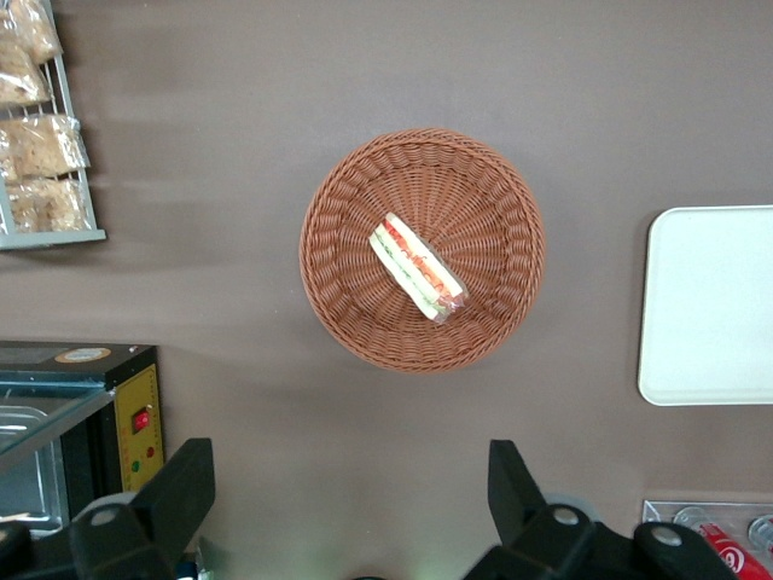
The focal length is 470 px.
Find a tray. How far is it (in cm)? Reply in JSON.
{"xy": [714, 302], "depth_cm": 61.2}
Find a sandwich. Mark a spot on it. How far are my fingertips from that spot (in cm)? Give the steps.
Where the fingertips would meet: pixel (355, 446), depth ≈ 16.3 cm
Sandwich: pixel (418, 270), depth ≈ 52.3 cm
Ahead = object depth - fingertip depth = 52.3 - 16.3 = 36.0 cm
Right of the fingertips ≈ 4.4 cm
Down from the fingertips ≈ -8.2 cm
Distance = √(ahead² + right² + down²) = √(36.0² + 4.4² + (-8.2)²) = 37.2 cm
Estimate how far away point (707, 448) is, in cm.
65.2
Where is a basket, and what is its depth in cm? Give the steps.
Position in the image: (338, 302)
Edge pixels: (334, 338), (509, 164)
Apparent size = √((509 - 334)² + (338 - 164)²) = 247 px
Real size ≈ 29.4 cm
Depth = focal length × real size / apparent size = 470 × 29.4 / 247 = 55.9 cm
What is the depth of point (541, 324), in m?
0.628
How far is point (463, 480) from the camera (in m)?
0.674
